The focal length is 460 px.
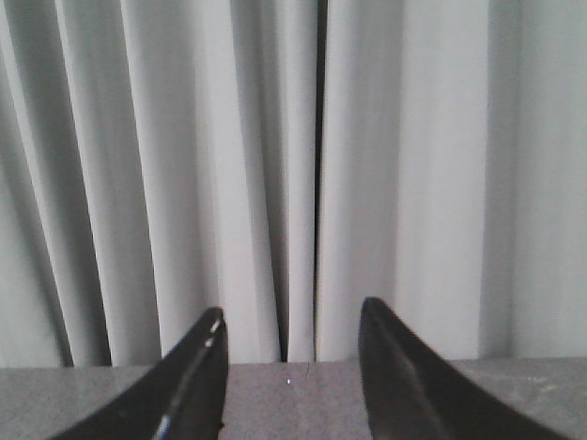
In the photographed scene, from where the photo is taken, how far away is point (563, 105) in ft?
2.047

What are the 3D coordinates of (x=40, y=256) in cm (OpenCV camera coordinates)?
(-40.2, 5.8, 74.0)

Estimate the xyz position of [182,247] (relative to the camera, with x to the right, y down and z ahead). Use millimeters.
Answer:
(-169, 41, 705)

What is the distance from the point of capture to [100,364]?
0.771 metres

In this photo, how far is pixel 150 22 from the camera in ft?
2.033

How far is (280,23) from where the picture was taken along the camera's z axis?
61.0 cm

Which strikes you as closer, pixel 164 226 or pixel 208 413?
pixel 208 413

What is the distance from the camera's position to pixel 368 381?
105 mm

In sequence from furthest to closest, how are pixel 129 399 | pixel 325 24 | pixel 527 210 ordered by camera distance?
pixel 527 210, pixel 325 24, pixel 129 399

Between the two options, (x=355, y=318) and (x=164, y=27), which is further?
(x=355, y=318)

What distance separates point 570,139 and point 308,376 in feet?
1.587

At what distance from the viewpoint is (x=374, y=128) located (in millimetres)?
650

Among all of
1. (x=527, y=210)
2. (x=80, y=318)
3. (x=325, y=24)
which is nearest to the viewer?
(x=325, y=24)

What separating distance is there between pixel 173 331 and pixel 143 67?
15.50 inches

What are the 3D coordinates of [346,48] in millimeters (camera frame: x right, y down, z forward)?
(69, -225, 604)

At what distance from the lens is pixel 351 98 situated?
620 millimetres

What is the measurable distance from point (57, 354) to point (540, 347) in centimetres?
75.0

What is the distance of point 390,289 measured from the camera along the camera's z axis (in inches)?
28.07

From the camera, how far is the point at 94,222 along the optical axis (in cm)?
69.5

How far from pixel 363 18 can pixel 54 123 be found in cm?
46.9

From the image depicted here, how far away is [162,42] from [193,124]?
0.384ft

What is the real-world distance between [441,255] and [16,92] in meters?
0.644

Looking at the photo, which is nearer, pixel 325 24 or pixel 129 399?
pixel 129 399
